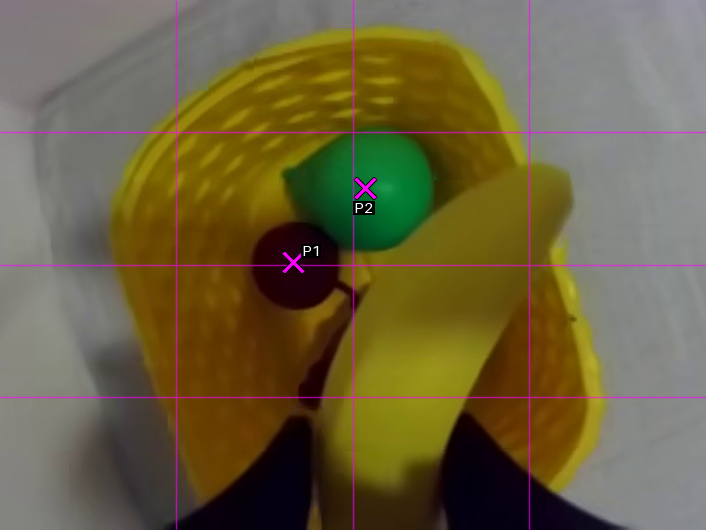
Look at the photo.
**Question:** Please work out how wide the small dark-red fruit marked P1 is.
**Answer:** Best guess: 51 millimetres.

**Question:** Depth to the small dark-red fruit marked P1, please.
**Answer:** Estimated at 300 millimetres.

